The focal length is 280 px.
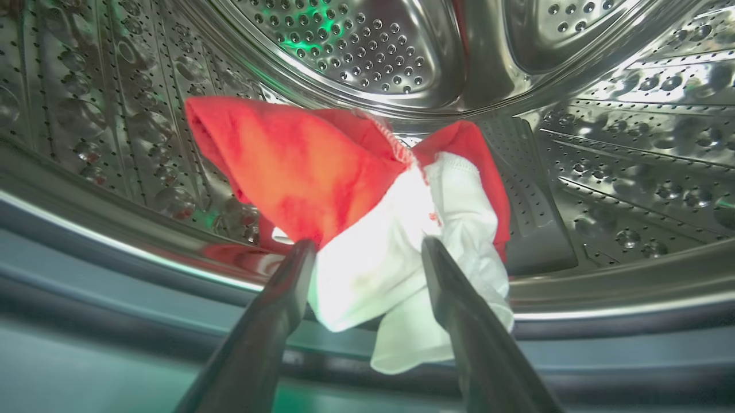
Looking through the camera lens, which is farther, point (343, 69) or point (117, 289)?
point (343, 69)

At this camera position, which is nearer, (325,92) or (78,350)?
(78,350)

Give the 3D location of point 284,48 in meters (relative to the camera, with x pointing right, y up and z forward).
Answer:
(-0.105, 0.212, 0.333)

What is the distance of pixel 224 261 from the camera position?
143 millimetres

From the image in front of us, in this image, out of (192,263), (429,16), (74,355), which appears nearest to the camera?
(74,355)

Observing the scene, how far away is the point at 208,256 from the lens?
5.67 inches

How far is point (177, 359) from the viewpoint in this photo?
0.364 feet

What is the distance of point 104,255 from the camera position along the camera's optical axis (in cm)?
12.2

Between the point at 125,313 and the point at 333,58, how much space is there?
33.3 centimetres

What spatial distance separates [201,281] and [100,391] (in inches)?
2.08

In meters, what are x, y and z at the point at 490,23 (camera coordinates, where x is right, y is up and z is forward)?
(0.126, 0.208, 0.285)

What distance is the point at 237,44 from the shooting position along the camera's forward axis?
12.87 inches

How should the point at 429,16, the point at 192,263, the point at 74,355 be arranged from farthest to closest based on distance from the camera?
the point at 429,16 → the point at 192,263 → the point at 74,355

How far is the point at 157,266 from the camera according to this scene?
13.1 centimetres

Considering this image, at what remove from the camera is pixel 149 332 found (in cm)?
11.4

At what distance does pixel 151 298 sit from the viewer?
122 mm

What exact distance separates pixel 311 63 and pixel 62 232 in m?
0.311

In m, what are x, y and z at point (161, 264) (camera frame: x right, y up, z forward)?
(-0.101, -0.020, 0.132)

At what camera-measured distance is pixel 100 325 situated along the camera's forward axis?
107 millimetres

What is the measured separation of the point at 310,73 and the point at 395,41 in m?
0.113

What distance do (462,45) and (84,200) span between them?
360 mm

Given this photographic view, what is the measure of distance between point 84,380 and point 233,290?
6.0 centimetres

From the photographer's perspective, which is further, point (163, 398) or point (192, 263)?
point (192, 263)
